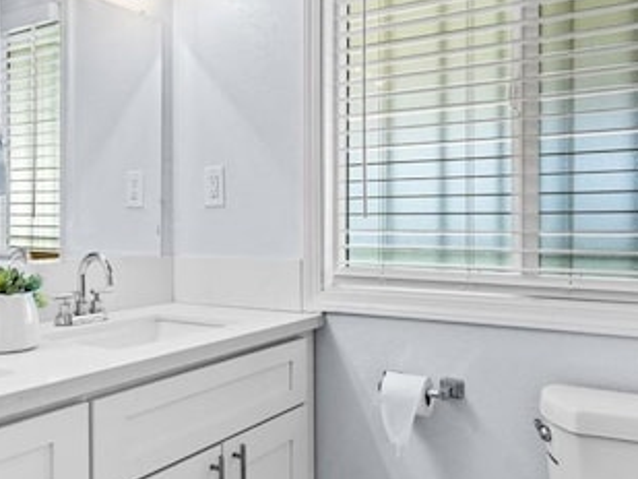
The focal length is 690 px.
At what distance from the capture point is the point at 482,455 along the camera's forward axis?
1736 millimetres

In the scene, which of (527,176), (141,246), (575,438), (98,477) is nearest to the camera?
(98,477)

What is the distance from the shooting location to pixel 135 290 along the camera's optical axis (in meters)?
2.05

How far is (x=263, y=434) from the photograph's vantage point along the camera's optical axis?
1.68 meters

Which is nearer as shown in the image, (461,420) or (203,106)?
(461,420)

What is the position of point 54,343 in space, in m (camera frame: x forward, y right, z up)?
(1.51, -0.60, -0.24)

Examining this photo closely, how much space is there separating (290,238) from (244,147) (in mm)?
316

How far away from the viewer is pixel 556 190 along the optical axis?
170 centimetres

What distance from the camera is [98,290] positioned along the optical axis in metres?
1.90

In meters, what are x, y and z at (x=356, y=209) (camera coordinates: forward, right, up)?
(1.95, 0.10, 0.08)

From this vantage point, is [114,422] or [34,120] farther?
[34,120]

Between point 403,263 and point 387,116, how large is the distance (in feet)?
1.31

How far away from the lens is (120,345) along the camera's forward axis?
5.87ft

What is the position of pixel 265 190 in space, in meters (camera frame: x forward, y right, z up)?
(2.03, -0.16, 0.14)

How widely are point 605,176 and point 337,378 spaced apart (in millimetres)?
848

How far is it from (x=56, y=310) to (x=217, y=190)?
0.61m

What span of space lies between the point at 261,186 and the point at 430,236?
1.71ft

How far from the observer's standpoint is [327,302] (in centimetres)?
193

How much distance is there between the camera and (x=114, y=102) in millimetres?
2030

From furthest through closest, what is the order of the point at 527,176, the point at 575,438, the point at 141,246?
the point at 141,246 → the point at 527,176 → the point at 575,438

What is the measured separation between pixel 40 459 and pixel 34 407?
9 cm

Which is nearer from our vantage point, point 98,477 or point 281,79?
point 98,477

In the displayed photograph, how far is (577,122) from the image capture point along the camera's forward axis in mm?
1668
